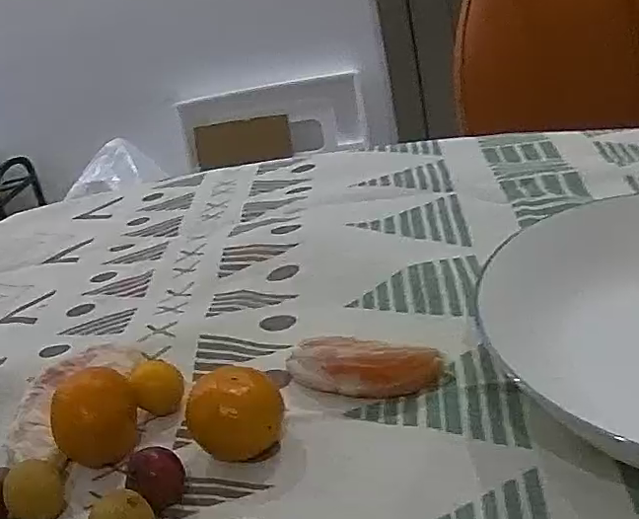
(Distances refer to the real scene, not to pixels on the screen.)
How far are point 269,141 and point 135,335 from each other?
4.849ft

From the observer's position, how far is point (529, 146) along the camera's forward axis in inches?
21.66

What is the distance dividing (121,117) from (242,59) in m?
0.361

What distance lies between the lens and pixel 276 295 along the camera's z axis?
39.7 cm

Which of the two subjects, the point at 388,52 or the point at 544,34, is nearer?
the point at 544,34

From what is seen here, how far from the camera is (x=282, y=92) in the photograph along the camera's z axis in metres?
1.786

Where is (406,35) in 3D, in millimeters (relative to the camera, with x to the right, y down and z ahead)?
(206, -543, 1706)

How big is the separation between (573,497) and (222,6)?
1.688 metres

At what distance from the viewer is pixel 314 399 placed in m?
0.313

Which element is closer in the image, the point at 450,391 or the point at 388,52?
the point at 450,391

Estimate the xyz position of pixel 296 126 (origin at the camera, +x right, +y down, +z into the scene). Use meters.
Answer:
(-0.057, -0.333, 1.821)

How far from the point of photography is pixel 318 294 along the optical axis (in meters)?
0.391

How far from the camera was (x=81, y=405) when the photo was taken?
0.947 ft

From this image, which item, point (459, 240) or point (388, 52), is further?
point (388, 52)

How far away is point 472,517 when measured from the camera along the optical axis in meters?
0.236

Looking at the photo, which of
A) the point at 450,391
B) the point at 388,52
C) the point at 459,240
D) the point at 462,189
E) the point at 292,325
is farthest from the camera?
the point at 388,52

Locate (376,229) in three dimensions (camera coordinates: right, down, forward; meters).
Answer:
(0.034, -0.018, 0.440)

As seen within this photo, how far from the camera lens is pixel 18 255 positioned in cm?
55.4

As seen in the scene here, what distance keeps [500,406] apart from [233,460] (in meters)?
0.108

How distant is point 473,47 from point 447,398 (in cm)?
52.4

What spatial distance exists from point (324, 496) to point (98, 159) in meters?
1.633

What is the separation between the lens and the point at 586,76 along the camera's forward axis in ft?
2.496

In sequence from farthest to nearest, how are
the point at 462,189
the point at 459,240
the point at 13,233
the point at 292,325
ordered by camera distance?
the point at 13,233 > the point at 462,189 > the point at 459,240 > the point at 292,325
